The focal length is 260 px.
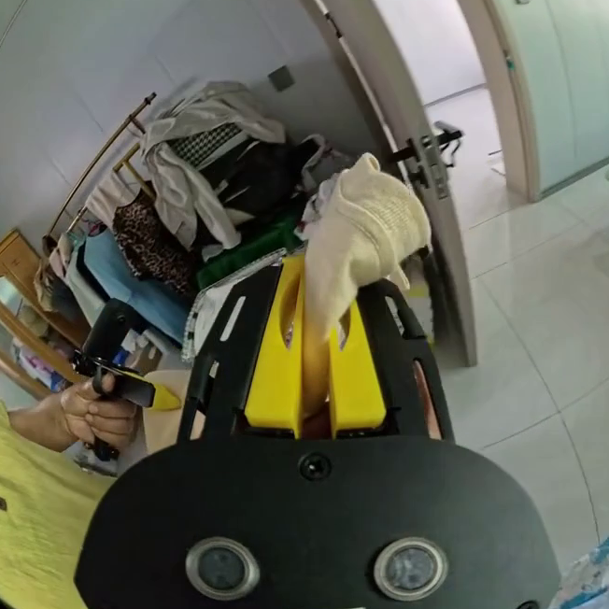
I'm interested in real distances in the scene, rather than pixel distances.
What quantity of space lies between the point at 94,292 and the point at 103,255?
0.250m

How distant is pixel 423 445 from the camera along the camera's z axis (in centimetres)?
5.1

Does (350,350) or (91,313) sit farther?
(91,313)

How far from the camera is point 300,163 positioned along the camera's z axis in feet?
3.656

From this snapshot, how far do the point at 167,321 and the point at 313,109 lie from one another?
149.6 cm

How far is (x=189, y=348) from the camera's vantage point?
1.086 metres

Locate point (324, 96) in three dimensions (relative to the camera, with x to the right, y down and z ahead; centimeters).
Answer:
(9.6, -112.7, 113.1)

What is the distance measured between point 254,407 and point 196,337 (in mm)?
1144

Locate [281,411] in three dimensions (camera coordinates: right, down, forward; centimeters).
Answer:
(-0.6, 2.8, 6.5)

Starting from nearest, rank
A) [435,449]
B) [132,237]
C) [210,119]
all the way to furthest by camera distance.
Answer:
1. [435,449]
2. [210,119]
3. [132,237]

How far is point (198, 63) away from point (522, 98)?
6.695 ft

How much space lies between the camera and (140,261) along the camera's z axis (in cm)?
114.2

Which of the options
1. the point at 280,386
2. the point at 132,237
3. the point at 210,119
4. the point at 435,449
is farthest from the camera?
the point at 132,237

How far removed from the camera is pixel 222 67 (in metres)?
0.955

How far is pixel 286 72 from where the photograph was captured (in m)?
1.025

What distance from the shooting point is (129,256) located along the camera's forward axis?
3.587 ft

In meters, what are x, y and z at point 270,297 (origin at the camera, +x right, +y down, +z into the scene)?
(-0.012, -0.002, 0.094)

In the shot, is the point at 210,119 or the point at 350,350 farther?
the point at 210,119

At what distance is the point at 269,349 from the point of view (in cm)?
7.9

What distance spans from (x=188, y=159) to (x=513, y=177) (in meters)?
2.476

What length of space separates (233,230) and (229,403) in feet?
3.724

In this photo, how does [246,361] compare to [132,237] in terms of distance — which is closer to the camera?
[246,361]

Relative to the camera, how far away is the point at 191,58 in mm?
886
